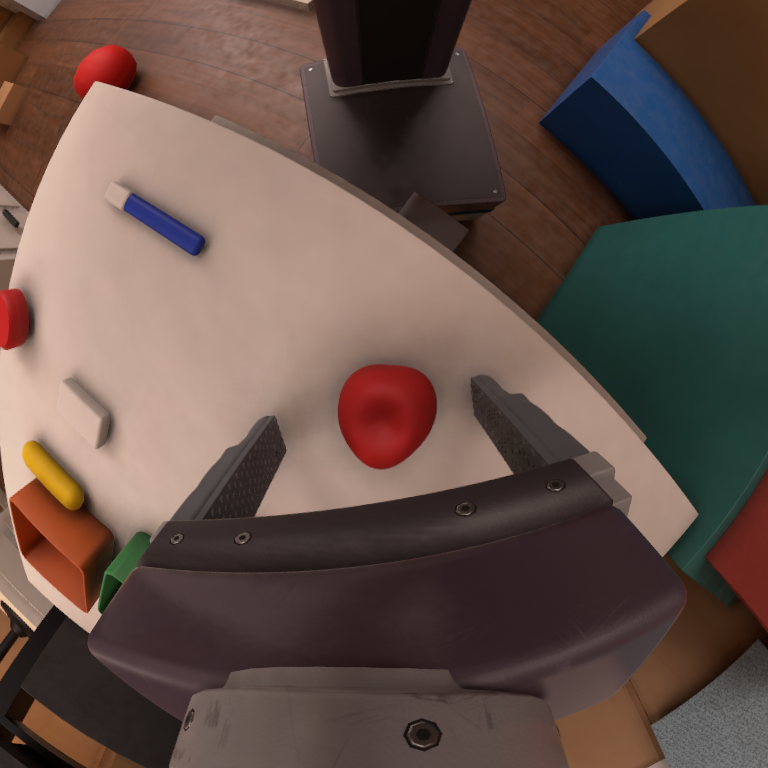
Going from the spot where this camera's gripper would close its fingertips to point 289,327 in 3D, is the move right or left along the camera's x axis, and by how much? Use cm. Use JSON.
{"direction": "left", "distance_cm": 4.8}

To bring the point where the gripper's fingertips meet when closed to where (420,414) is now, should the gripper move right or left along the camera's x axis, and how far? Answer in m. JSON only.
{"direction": "right", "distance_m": 0.022}

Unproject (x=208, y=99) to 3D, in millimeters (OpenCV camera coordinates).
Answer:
(-564, -914, 690)

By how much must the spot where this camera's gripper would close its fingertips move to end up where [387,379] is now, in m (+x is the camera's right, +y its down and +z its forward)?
(0.007, -0.020, -0.035)

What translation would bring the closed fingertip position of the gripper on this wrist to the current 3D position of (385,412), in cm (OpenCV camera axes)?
(0.6, -0.5, -3.3)

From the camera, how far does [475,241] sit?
85.7cm

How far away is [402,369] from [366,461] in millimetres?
47

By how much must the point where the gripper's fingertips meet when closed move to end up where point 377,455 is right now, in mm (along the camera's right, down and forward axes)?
(2, 15, -32)

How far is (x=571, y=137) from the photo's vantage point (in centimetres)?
69.8

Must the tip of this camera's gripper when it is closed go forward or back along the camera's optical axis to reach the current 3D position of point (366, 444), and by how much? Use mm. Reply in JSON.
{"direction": "back", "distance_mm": 32}

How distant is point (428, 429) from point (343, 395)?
45 millimetres

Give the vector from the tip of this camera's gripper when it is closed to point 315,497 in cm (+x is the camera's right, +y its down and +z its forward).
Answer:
(-4.1, 5.8, 2.8)

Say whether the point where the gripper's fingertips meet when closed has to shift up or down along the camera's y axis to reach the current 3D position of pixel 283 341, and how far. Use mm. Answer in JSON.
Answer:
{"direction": "up", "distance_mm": 42}

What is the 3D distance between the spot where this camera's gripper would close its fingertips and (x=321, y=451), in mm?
45

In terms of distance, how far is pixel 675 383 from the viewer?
375mm

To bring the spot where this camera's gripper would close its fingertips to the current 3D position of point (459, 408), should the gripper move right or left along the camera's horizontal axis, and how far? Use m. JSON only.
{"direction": "right", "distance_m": 0.050}

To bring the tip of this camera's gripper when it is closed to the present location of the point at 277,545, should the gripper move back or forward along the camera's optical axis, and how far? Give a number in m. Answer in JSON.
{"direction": "back", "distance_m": 0.121}

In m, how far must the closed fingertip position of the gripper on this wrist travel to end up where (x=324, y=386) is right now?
0.03

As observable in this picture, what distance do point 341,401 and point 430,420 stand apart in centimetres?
4.4

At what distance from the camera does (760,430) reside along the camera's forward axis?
20.9 cm
